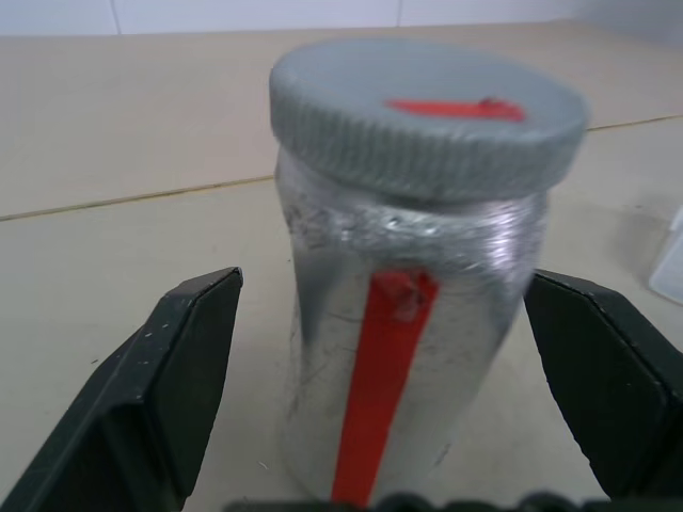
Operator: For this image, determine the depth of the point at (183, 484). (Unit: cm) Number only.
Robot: 6.7
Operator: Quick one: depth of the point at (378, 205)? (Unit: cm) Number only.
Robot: 5.5
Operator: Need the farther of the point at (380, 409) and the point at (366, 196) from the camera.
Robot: point at (380, 409)
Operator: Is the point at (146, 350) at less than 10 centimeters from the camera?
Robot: Yes.
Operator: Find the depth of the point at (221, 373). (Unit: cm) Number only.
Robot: 8.4
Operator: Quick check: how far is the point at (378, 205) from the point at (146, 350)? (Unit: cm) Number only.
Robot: 4.0
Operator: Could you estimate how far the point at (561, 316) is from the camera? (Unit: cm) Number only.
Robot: 8.2
